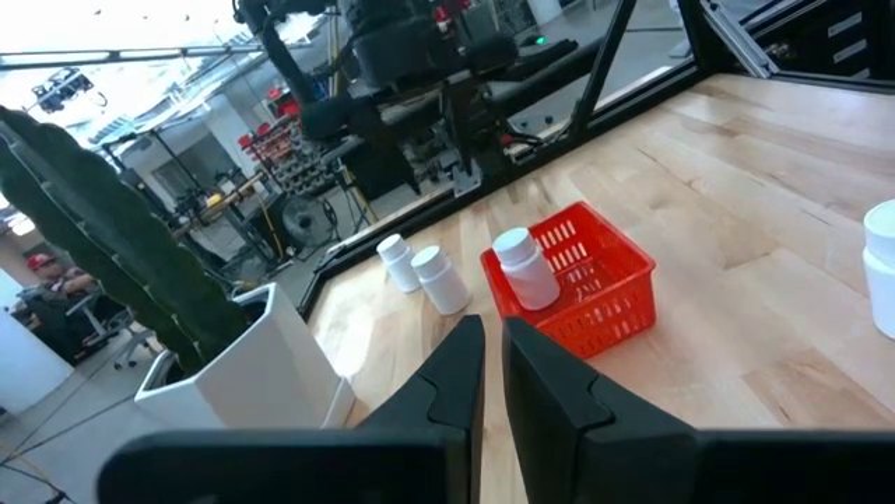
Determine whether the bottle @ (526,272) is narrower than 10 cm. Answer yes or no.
yes
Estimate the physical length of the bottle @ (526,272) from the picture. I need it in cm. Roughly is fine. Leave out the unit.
8
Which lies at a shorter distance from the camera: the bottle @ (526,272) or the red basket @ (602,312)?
red basket
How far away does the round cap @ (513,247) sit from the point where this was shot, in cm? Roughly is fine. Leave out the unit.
40
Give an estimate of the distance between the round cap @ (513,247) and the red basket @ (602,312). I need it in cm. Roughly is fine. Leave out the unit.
10
